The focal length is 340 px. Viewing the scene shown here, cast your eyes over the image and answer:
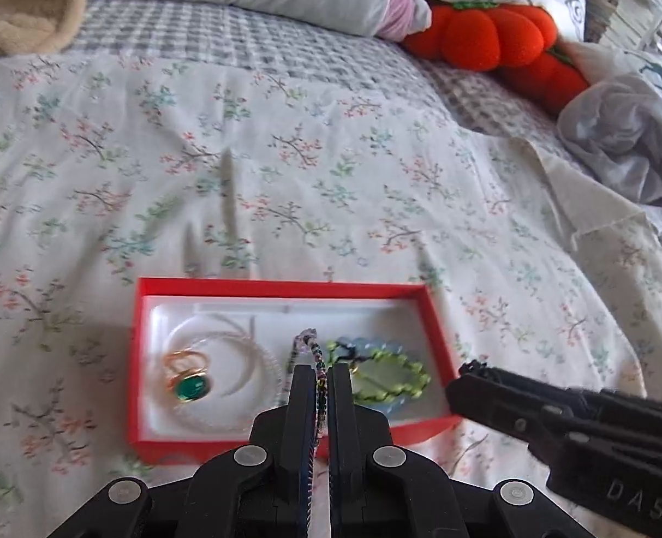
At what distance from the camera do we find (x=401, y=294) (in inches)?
10.22

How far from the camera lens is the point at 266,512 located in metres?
0.06

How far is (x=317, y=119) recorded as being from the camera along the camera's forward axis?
0.43 m

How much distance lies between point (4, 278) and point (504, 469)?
1.296 feet

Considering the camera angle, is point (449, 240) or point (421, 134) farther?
point (421, 134)

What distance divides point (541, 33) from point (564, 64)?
0.10 metres

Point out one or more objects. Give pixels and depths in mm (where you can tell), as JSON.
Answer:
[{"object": "green bead bracelet", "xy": [394, 374]}, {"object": "red jewelry box", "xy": [271, 290], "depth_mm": 232}, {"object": "clear bead bracelet", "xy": [238, 335]}, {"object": "thin dark beaded chain", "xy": [310, 346]}, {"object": "orange pumpkin plush", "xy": [483, 36], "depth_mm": 648}, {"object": "green stone", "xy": [188, 384], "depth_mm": 185}]

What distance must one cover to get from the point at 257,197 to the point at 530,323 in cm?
28.8

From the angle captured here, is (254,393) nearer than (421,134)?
Yes

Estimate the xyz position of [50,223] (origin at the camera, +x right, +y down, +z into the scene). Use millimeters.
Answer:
(-225, -36, 263)

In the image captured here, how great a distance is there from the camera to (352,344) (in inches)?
9.20

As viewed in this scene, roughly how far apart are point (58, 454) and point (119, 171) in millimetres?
266

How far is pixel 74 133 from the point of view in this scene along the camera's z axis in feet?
1.11

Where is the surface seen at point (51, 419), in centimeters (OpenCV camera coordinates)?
(-16.3, 8.9, 18.1)

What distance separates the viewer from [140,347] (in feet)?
0.62

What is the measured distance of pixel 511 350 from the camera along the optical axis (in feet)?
1.08

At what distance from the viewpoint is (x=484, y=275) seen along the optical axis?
37.5 cm
